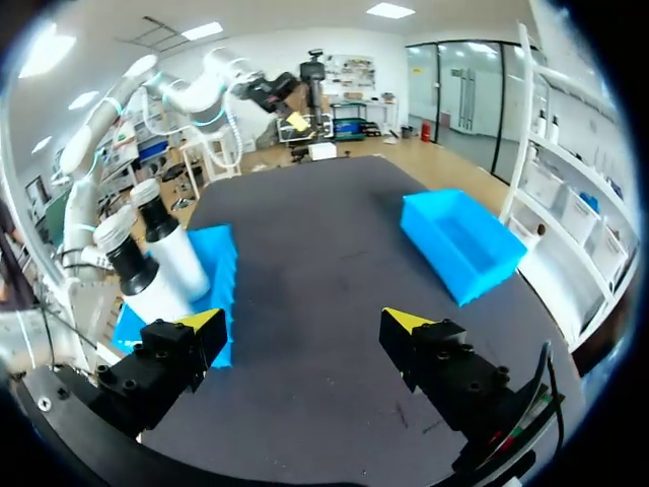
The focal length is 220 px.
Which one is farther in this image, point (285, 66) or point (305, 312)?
point (285, 66)

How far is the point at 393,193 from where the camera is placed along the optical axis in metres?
0.54

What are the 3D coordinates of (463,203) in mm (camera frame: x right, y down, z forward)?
(335, -76, 387)

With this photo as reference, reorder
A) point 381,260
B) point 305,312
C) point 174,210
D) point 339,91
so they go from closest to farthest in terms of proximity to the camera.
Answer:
point 305,312, point 381,260, point 174,210, point 339,91

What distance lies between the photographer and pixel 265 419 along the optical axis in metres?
0.17

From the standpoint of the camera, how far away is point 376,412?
17.3 cm

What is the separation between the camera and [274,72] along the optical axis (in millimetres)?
3206

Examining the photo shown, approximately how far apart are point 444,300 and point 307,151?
2907mm

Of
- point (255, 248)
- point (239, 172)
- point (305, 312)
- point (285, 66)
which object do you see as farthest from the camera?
point (285, 66)

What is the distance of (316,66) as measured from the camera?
191.2 centimetres

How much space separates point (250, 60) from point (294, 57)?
2.789ft

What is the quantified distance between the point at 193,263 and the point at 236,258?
0.12 metres

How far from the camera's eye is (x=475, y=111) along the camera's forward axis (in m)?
2.41

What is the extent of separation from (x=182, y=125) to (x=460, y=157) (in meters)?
5.18

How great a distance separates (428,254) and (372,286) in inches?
4.80

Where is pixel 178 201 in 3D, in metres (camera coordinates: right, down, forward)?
(-1.648, -0.447, 2.245)

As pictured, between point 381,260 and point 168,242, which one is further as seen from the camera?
point 381,260

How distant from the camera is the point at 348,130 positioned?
3.72 meters

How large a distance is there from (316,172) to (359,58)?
451.3cm

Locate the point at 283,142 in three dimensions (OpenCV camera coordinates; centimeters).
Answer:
(-56.4, -181.2, 378.2)

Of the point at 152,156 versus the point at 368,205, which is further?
the point at 152,156

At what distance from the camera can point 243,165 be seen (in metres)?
3.08

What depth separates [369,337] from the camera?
253 mm
